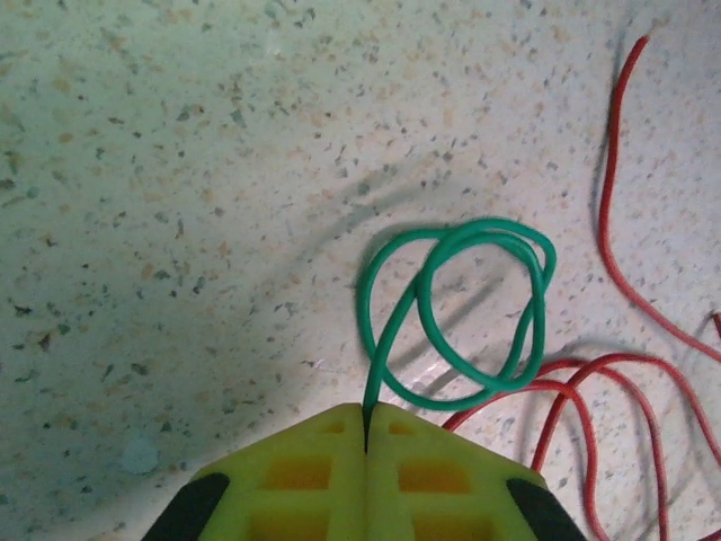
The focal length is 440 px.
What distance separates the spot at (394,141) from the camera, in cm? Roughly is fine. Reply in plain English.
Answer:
The camera sees the spot at (394,141) at a depth of 12 cm.
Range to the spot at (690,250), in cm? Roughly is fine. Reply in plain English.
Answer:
The distance from the camera to the spot at (690,250) is 18 cm.
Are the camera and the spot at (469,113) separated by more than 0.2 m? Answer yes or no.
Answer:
No
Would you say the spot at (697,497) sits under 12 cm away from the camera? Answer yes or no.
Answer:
No
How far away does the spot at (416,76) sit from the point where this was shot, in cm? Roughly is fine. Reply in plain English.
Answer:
The distance from the camera to the spot at (416,76) is 12 cm.
